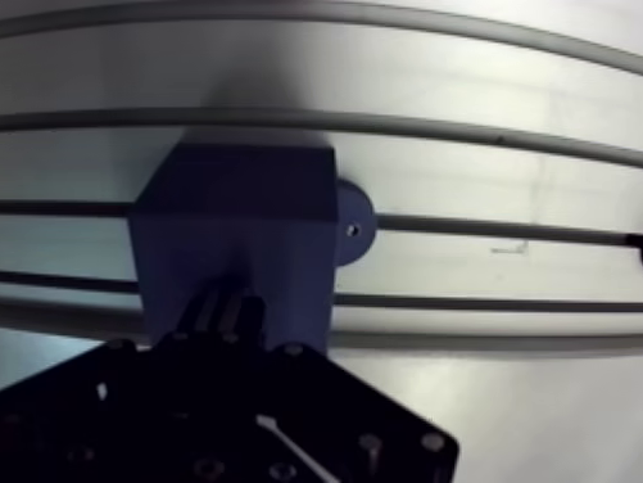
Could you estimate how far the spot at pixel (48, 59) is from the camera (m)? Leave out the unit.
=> 0.196
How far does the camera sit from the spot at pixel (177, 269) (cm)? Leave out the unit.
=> 17.4
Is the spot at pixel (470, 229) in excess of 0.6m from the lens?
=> No.
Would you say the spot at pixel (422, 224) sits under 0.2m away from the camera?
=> No.
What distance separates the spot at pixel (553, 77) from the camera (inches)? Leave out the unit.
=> 7.9
